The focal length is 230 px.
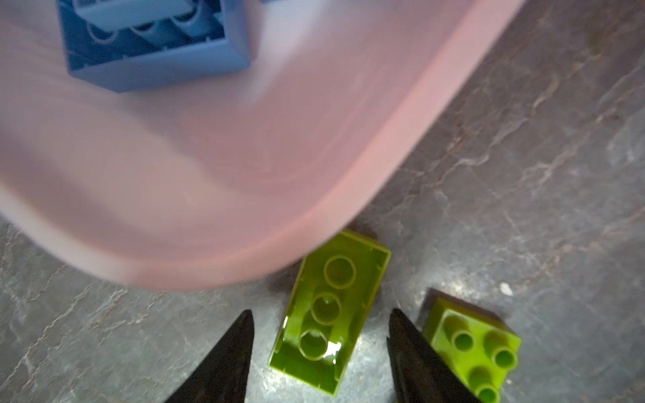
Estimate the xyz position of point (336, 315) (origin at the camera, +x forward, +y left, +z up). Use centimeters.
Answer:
(9.5, -0.8, -4.7)

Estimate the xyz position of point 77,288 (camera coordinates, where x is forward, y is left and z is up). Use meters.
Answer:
(0.121, 0.129, -0.047)

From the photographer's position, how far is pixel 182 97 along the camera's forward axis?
99 millimetres

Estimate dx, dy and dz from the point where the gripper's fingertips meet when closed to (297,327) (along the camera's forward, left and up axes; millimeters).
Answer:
(5, 8, -4)

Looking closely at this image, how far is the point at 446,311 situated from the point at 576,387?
0.07 meters

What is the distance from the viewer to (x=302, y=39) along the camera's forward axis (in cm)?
9.5

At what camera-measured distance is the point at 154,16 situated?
0.229 ft

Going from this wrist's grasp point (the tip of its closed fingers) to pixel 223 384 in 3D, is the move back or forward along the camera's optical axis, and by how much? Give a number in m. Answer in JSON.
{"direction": "back", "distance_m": 0.027}

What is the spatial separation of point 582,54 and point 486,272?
8.9 centimetres

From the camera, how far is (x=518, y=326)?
0.10 meters

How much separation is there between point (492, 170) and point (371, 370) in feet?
0.33

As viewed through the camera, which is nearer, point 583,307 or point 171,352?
point 583,307

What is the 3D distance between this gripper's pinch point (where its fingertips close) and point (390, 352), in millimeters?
34

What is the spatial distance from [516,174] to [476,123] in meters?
0.03

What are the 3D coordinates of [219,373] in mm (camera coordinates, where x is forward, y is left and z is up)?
(64, 28, -47)

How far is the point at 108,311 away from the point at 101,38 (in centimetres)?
12.2

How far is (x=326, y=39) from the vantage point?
0.09m

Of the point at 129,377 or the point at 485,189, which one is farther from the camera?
the point at 129,377

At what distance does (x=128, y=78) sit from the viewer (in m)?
0.09

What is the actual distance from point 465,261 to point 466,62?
3.54 inches

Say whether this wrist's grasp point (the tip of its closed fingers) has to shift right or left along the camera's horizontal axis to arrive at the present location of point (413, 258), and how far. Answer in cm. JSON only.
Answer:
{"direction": "right", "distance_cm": 4.3}

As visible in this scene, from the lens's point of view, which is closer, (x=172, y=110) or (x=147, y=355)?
(x=172, y=110)

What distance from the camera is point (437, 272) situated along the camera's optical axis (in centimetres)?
10.0

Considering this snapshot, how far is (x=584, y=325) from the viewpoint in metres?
0.10

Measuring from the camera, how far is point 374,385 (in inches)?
4.23
